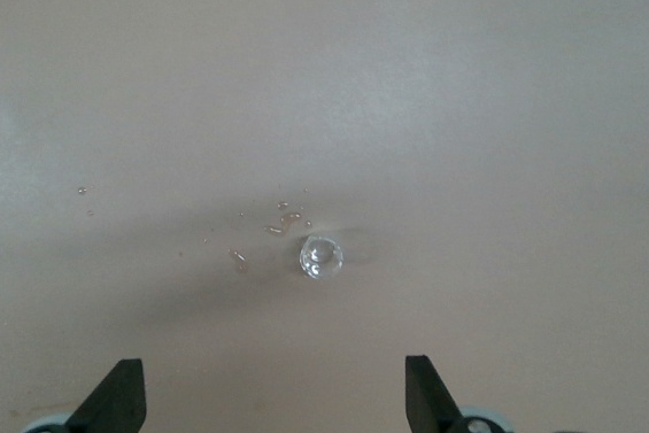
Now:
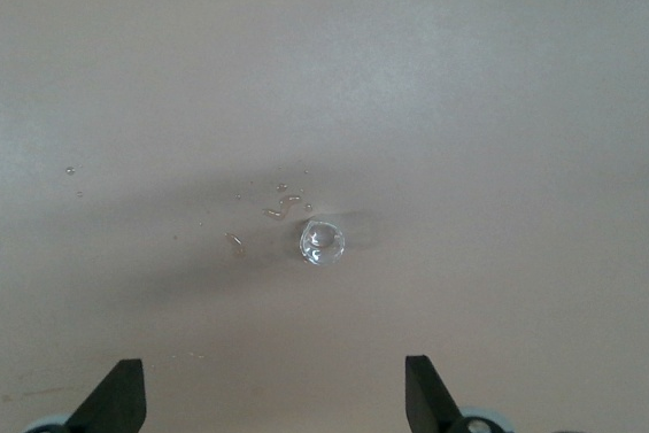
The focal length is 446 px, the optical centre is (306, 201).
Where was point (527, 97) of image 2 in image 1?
[515, 117]
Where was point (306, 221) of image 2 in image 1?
[305, 237]
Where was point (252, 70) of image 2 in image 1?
[254, 95]
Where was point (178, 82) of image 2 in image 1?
[185, 106]
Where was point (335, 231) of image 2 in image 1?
[334, 246]
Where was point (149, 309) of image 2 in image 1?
[155, 324]
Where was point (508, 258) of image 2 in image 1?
[501, 272]
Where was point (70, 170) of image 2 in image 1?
[82, 190]
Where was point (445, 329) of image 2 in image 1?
[442, 342]
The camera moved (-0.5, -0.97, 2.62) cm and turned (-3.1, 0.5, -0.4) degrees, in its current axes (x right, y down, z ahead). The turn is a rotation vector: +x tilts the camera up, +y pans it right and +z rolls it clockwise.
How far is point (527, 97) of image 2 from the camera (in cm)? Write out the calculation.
Match in image 1: (515, 117)
Lens distortion: small
With the camera's turn undone = (515, 117) rotated by (3.1, -0.5, 0.4) degrees = (513, 94)
Shift in x = 513 - 527 = -14 px
Pixels from centre = 513 - 306 = 207 px
Depth = (focal length × move right - pixels from centre × move ahead) / shift = (446 × (-0.5) - 207 × 2.62) / (-14) = (-223 - 542.34) / (-14) = -765.34 / (-14) = 54.7 cm
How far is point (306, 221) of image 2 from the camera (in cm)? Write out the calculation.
Match in image 1: (305, 237)
Lens distortion: small
With the camera's turn undone = (305, 237) rotated by (3.1, -0.5, 0.4) degrees = (301, 213)
Shift in y = 213 - 221 = -8 px, too small to triangulate
Depth by eye ≈ 56.3 cm
